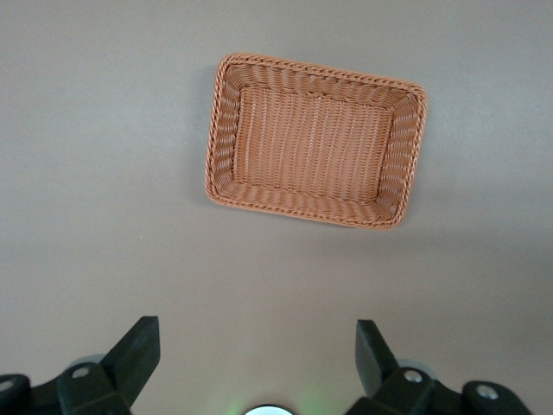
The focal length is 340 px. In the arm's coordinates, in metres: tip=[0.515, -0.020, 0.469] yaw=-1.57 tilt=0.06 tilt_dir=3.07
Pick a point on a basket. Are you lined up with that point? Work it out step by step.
Basket: at (314, 142)
Spot straight below the gripper: (274, 213)
Error right in the image ≈ 0.067 m
Error up in the image ≈ 0.117 m
Image right, in the arm's axes = (cos(yaw), sin(yaw)) = (cos(-1.57), sin(-1.57)) = (0.001, -1.000)
Image up, in the arm's axes = (-sin(yaw), cos(yaw)) = (1.000, 0.001)
Move = error right × image right + error up × image up = 0.067 × (0.001, -1.000) + 0.117 × (1.000, 0.001) = (0.117, -0.067) m
Goal = tip + move = (0.515, -0.020) + (0.117, -0.067) = (0.632, -0.087) m
Distance to move = √(0.117² + (-0.067)²) = 0.135 m
Lined up (within 0.02 m)? 0.135 ≥ 0.02, so no
